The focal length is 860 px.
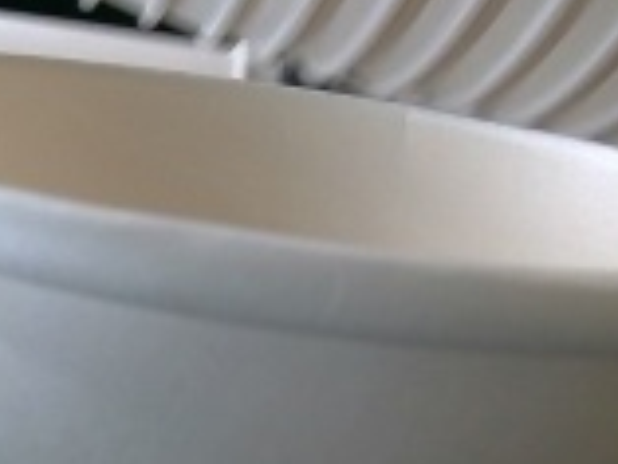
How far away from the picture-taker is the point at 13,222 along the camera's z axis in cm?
4.0

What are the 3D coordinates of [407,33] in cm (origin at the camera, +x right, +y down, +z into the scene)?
(1.8, -3.9, 18.2)

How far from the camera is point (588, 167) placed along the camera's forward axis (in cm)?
10.6

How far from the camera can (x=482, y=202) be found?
113mm

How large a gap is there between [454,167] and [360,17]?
0.229 feet

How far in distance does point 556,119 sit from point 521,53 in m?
0.03

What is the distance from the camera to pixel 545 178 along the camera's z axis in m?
0.11

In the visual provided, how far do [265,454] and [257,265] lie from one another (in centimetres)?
1.1

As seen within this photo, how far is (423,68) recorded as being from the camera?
0.618 ft

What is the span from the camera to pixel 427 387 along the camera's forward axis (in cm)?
4.6

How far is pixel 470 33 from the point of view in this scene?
18.1 cm

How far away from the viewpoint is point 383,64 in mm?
192

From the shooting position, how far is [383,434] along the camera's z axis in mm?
46

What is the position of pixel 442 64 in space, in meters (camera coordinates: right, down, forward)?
(0.026, -0.034, 0.190)

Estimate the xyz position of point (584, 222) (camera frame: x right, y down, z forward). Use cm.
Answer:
(2.9, -0.1, 10.3)

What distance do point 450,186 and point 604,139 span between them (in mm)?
105

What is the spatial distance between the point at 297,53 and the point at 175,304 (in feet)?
0.51

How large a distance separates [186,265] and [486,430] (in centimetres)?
1.9
